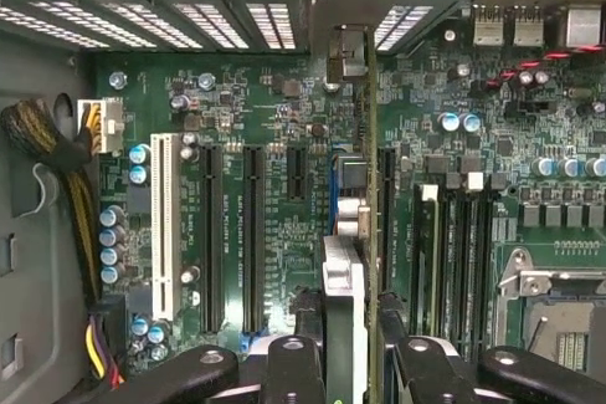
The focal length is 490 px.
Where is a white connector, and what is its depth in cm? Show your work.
Position in the image: (164, 146)
Edges: (165, 133), (165, 318)
Apparent span = 318 - 133 = 185 px
Real span ≈ 8.5 cm
Distance from the camera = focal length · real span / apparent span = 490 · 8.5 / 185 = 22.5 cm
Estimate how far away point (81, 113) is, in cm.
20.5
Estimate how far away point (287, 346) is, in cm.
10.9
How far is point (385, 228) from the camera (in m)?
0.234
